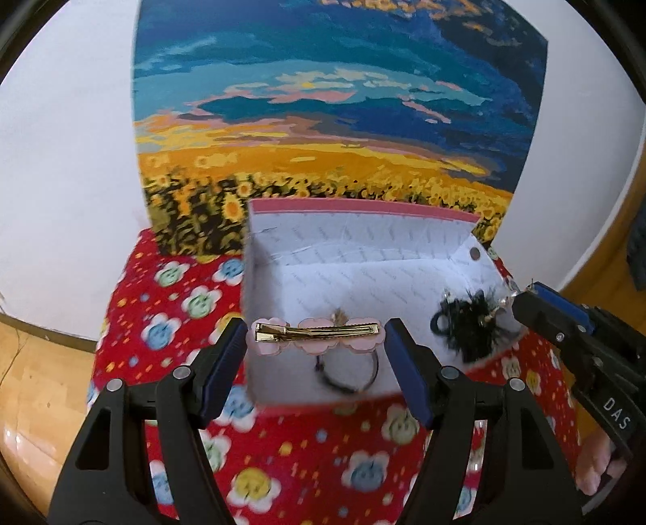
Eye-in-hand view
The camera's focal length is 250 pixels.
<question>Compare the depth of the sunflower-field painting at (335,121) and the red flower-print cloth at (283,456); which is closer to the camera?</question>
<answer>The red flower-print cloth.</answer>
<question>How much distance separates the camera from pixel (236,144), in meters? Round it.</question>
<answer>0.21m.</answer>
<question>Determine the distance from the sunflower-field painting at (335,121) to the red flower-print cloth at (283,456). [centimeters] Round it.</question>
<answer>29cm.</answer>
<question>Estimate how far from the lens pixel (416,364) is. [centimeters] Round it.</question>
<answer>8cm.</answer>
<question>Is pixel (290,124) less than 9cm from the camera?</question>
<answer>No.</answer>
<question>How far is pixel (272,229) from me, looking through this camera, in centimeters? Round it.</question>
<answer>24cm.</answer>
